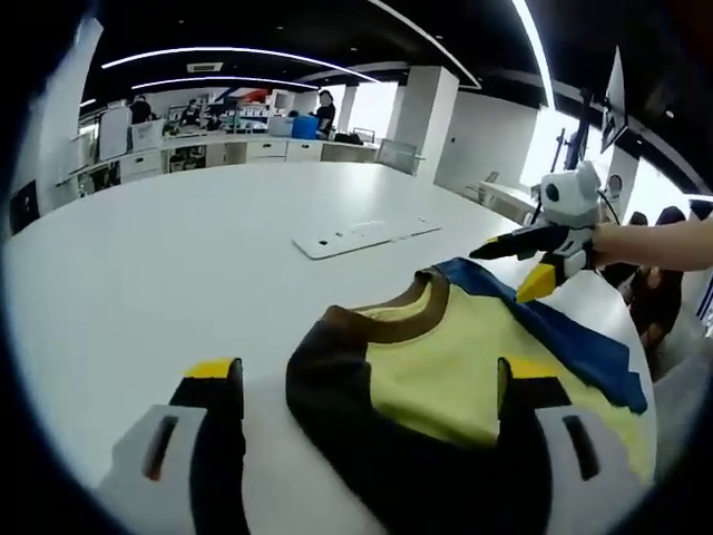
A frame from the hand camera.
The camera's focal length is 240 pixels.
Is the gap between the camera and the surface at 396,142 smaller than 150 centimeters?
No.
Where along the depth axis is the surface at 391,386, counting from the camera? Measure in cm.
The depth of the surface at 391,386 is 12.8 centimeters.
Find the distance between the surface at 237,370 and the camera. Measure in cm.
From the lens, the surface at 237,370 is about 8.9 centimeters away.
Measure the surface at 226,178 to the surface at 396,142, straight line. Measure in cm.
distance from the surface at 226,178 to the surface at 396,142 is roughly 261.1 centimeters
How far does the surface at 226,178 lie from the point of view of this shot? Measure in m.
From the viewpoint of this photo, the surface at 226,178 is 0.497 meters away.
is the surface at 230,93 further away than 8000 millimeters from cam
No.
